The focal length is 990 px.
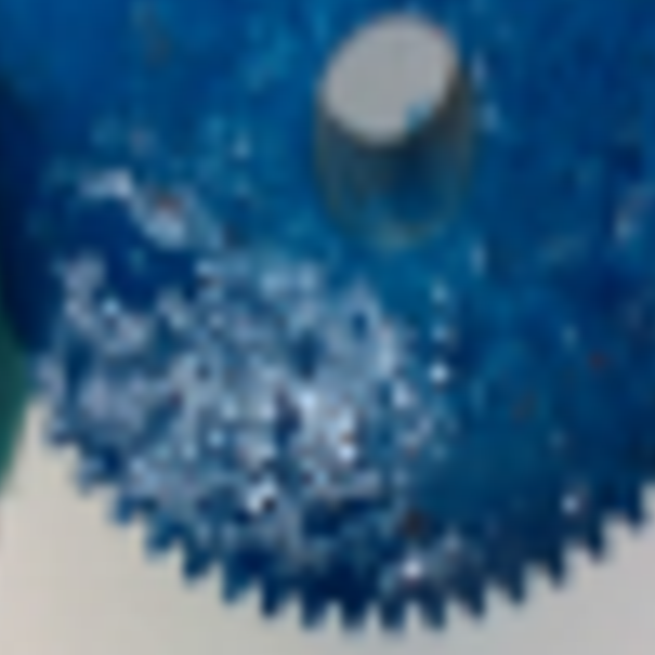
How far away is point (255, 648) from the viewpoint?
282 millimetres

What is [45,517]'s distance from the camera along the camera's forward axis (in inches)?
10.76

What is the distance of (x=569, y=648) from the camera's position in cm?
28.7

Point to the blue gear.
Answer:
(294, 320)

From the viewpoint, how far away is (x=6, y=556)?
275mm

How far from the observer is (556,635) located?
0.938ft
